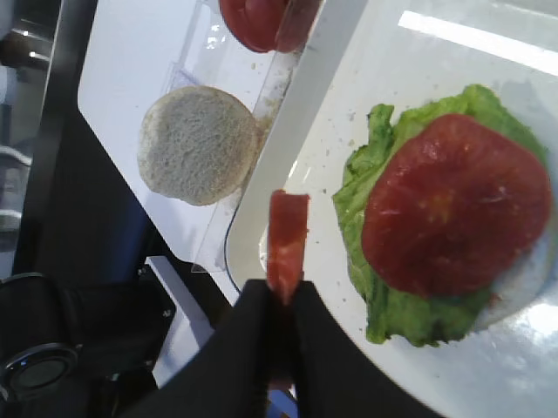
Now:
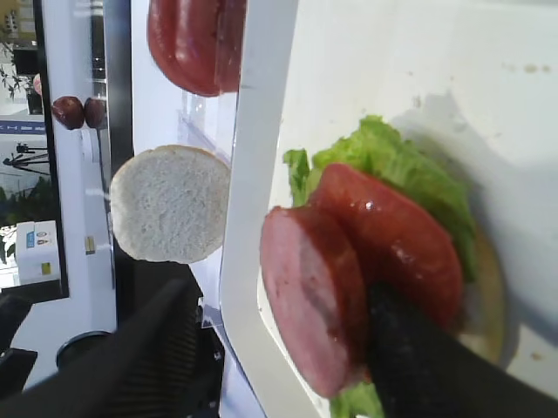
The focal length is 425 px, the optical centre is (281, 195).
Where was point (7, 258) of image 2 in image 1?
out of view
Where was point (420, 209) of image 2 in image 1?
[530, 155]
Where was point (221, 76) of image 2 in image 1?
[282, 34]
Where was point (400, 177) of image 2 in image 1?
[505, 132]
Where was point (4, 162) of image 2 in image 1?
out of view
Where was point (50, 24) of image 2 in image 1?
out of view
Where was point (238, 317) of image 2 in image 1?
[240, 262]
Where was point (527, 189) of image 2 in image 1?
out of view
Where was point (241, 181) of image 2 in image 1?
[280, 134]
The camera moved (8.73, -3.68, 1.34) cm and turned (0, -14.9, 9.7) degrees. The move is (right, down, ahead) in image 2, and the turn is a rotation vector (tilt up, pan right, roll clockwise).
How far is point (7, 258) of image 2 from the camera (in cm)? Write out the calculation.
Match in image 1: out of view, so can't triangulate
Depth ~ 172.7 cm
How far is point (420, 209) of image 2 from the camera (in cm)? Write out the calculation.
Match in image 1: (530, 155)
Lens distortion: small
Corrected for the turn = (530, 155) rotated by (0, 14.9, -9.7) degrees = (695, 85)
Parallax in x = 695 - 420 = 275 px
Pixels from centre = 695 - 281 = 414 px
Depth = (focal length * move right - pixels from centre * move ahead) / parallax = (425 * 8.73 - 414 * 1.34) / 275 = (3710.25 - 554.76) / 275 = 3155.49 / 275 = 11.5 cm
